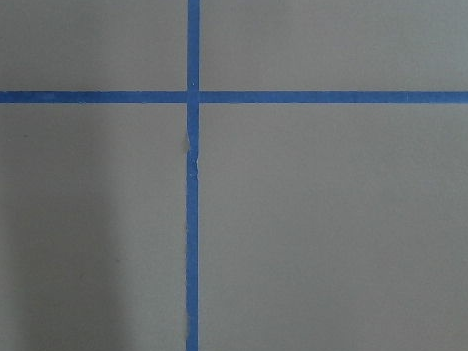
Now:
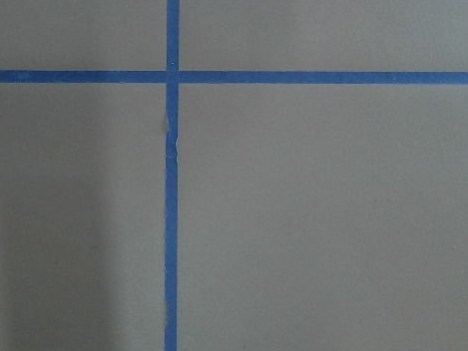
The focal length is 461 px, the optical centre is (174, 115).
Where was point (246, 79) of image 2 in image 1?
[264, 98]
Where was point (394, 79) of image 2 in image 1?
[407, 98]
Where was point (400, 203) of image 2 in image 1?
[412, 218]
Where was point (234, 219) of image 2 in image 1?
[252, 234]
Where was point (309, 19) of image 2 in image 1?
[325, 40]
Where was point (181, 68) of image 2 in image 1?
[201, 88]
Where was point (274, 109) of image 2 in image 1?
[291, 127]
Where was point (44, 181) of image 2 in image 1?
[69, 198]
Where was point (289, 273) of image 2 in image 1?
[306, 286]
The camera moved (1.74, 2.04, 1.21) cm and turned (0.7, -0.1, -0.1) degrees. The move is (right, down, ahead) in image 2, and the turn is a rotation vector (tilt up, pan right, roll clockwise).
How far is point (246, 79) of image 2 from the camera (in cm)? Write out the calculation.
Match in image 1: (264, 98)
Lens distortion: small
Without the rotation = (264, 98) rotated by (-0.7, 0.1, 0.1) degrees = (265, 104)
Shift in y = 104 − 79 = 25 px
Pixels from centre = 104 − 115 = -11 px
Depth = (focal length × move down − pixels from centre × move ahead) ÷ shift = (461 × 2.04 − (-11) × 1.21) ÷ 25 = (940.44 − (-13.31)) ÷ 25 = 953.75 ÷ 25 = 38.1 cm
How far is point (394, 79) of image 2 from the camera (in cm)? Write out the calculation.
Match in image 1: (407, 98)
Lens distortion: small
Without the rotation = (407, 98) rotated by (-0.7, 0.1, 0.1) degrees = (408, 104)
Shift in y = 104 − 79 = 25 px
Pixels from centre = 104 − 115 = -11 px
Depth = (focal length × move down − pixels from centre × move ahead) ÷ shift = (461 × 2.04 − (-11) × 1.21) ÷ 25 = (940.44 − (-13.31)) ÷ 25 = 953.75 ÷ 25 = 38.1 cm
